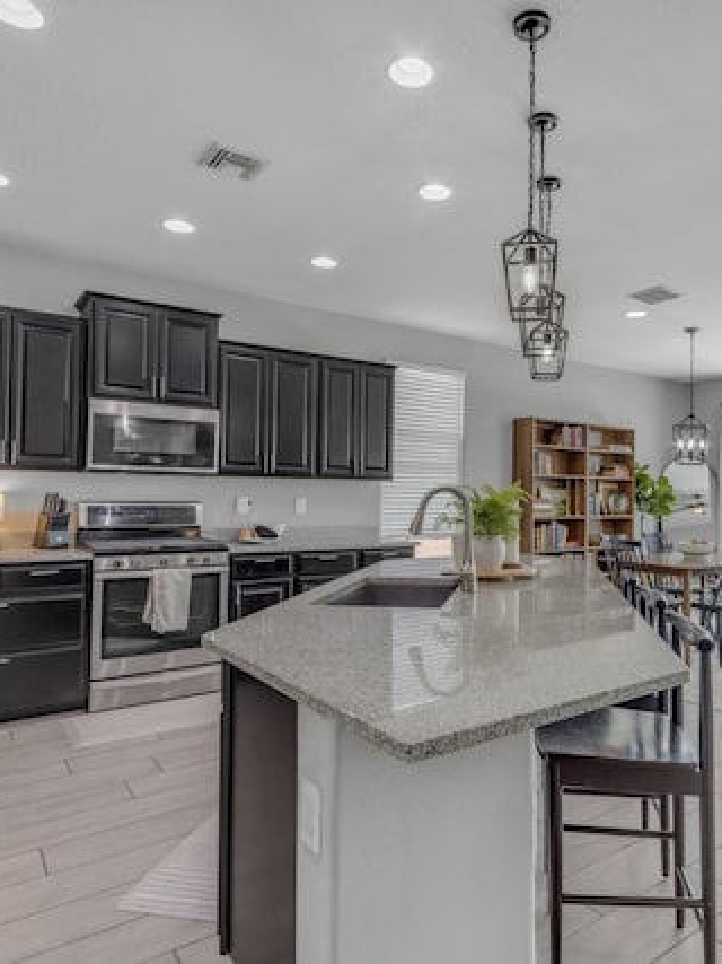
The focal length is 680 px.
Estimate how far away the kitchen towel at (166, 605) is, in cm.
398.8
